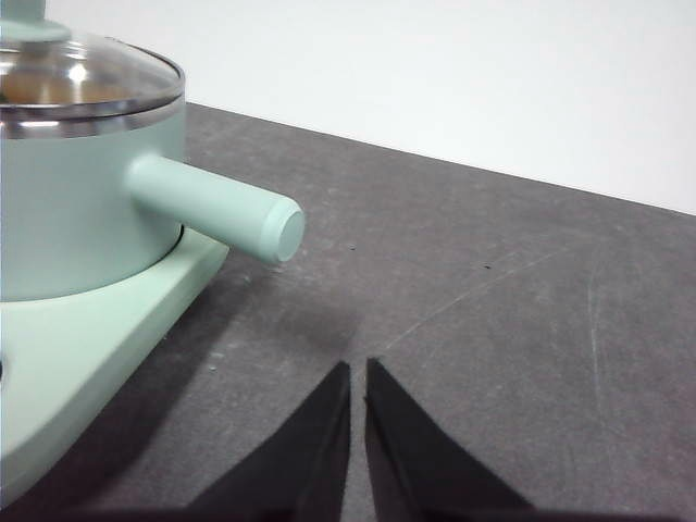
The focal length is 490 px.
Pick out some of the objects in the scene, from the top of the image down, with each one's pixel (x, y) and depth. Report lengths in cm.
1. mint green pot: [97, 189]; 22.3 cm
2. mint green stove: [107, 237]; 23.9 cm

